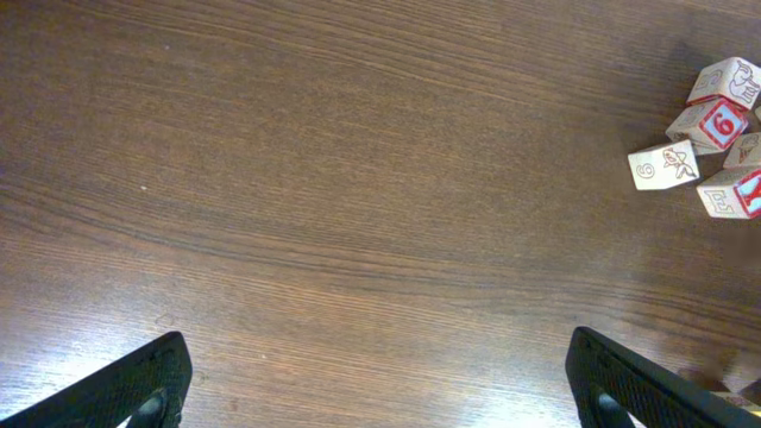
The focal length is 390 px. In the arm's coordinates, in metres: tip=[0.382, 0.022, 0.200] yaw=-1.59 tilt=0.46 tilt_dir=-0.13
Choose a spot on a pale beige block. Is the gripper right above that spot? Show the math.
Pale beige block: at (741, 155)
Going straight down, the gripper lands at: (366, 257)
Offset right in the picture: about 0.305 m
Offset up in the picture: about 0.086 m
Picture right, in the arm's axes = (cos(yaw), sin(yaw)) = (cos(-1.59), sin(-1.59)) = (-0.019, -1.000)
Picture up, in the arm's axes = (-sin(yaw), cos(yaw)) = (1.000, -0.019)
Move = offset right * picture right + offset up * picture up = 0.305 * (-0.019, -1.000) + 0.086 * (1.000, -0.019) = (0.080, -0.307) m
New position = tip + move = (0.382, 0.022) + (0.080, -0.307) = (0.462, -0.285) m
Distance to move = sqrt(0.080^2 + (-0.307)^2) = 0.317 m
Lined up (within 0.02 m)? 0.317 >= 0.02, so no
